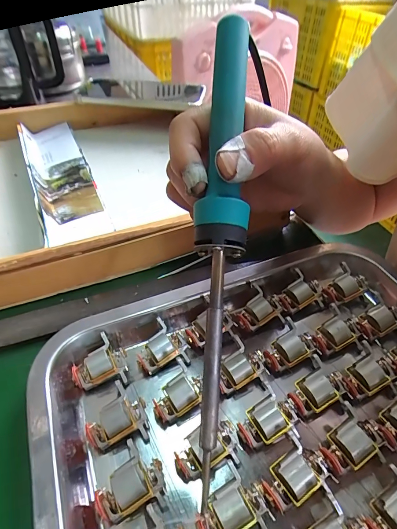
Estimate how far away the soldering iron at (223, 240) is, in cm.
16.9
